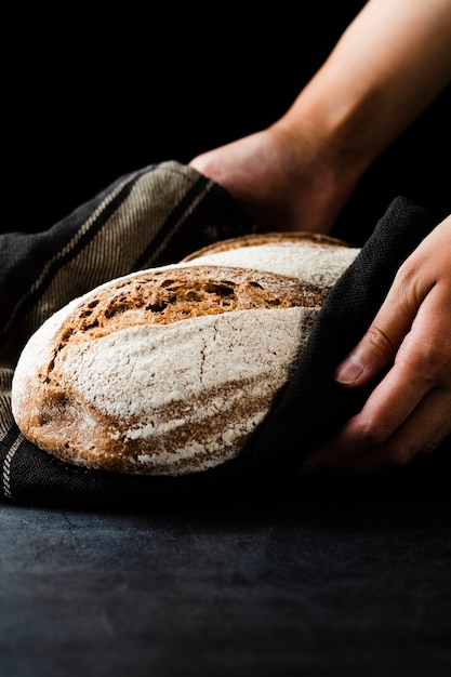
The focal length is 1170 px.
The loaf of bread is approximately 0.11 metres in width.
From where the picture was taken, the loaf of bread is about 0.62 metres away.
